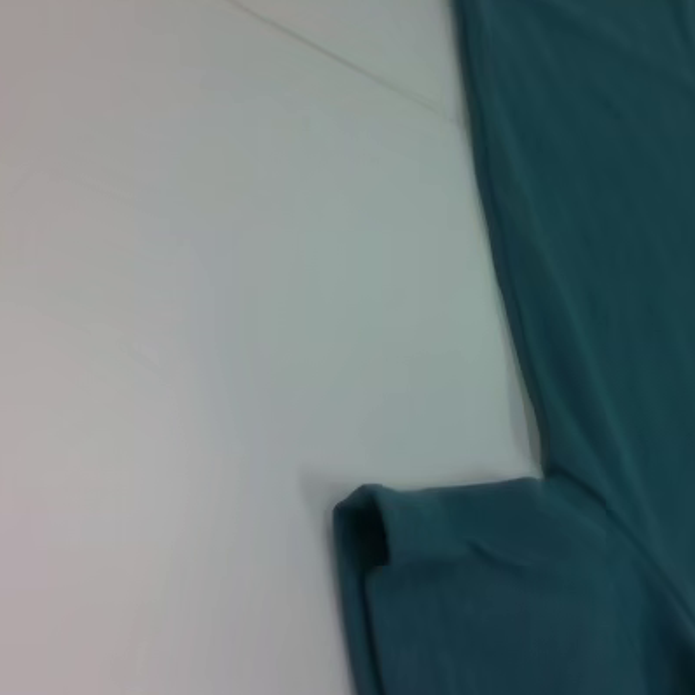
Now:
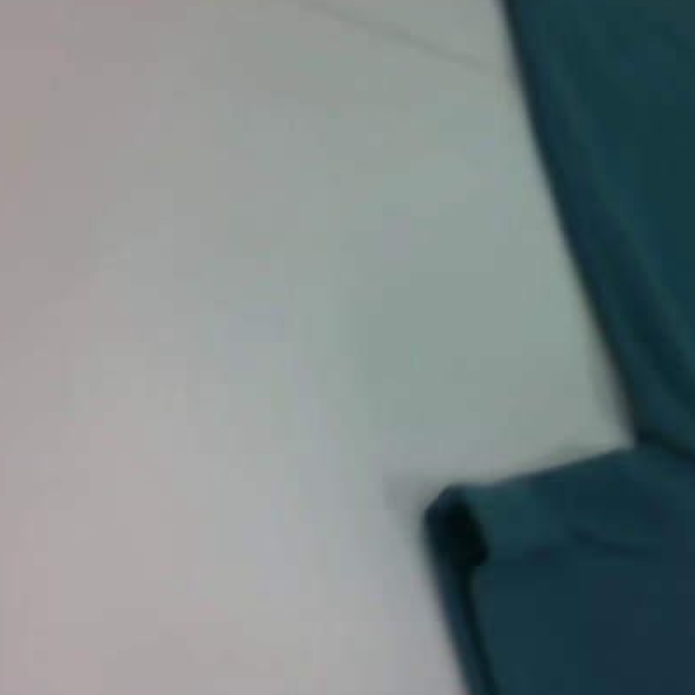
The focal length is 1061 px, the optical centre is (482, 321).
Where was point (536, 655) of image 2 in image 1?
[429, 661]
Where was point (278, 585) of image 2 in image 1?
[183, 562]
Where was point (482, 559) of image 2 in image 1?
[384, 562]
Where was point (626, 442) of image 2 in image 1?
[533, 472]
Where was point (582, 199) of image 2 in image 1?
[513, 242]
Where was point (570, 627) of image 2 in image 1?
[463, 639]
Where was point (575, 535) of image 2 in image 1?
[477, 552]
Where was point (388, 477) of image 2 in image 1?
[302, 473]
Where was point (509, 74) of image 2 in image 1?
[454, 117]
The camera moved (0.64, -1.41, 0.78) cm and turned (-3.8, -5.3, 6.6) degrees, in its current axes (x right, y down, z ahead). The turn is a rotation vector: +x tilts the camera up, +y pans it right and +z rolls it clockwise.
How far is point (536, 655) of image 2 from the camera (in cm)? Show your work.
In image 1: (429, 661)
Lens distortion: small
Without the rotation = (429, 661) rotated by (3.8, 5.3, -6.6) degrees = (562, 584)
Shift in y = 584 - 655 = -71 px
Pixels from centre = 584 - 321 = 263 px
Depth = (focal length * move down - pixels from centre * move ahead) / shift = (1061 * (-1.41) - 263 * 0.78) / (-71) = (-1496.01 - 205.14) / (-71) = -1701.15 / (-71) = 24.0 cm
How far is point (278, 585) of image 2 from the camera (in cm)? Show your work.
In image 1: (183, 562)
Lens distortion: small
Without the rotation = (183, 562) rotated by (3.8, 5.3, -6.6) degrees = (314, 511)
Shift in y = 511 - 585 = -74 px
Pixels from centre = 511 - 321 = 190 px
Depth = (focal length * move down - pixels from centre * move ahead) / shift = (1061 * (-1.41) - 190 * 0.78) / (-74) = (-1496.01 - 148.2) / (-74) = -1644.21 / (-74) = 22.2 cm
